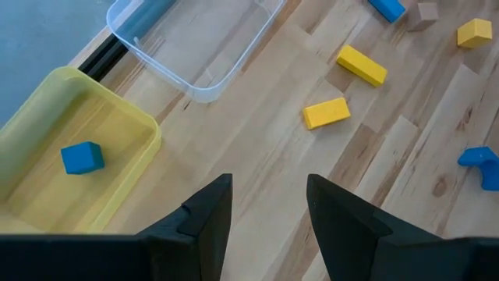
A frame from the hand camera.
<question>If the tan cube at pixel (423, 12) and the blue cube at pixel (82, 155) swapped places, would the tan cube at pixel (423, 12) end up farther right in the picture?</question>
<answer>no</answer>
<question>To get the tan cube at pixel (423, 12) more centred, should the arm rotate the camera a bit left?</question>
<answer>no</answer>
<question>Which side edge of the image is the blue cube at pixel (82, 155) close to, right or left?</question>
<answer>left</answer>
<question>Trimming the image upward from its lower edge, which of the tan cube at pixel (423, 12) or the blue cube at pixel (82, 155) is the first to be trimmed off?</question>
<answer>the blue cube</answer>
